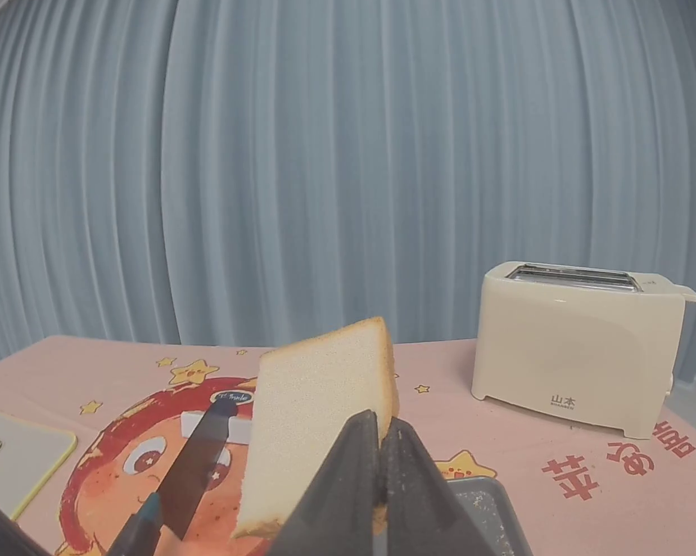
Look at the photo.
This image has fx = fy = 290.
the point at (547,496) or the slice at (319,422) in front: the slice at (319,422)
the point at (419,192) camera depth: 36.4 inches
depth at the point at (392,147): 35.1 inches
Euclidean distance the point at (547,496) to the slice at (319,422): 9.3 inches
the point at (159,127) or the point at (385,418) in front: the point at (385,418)
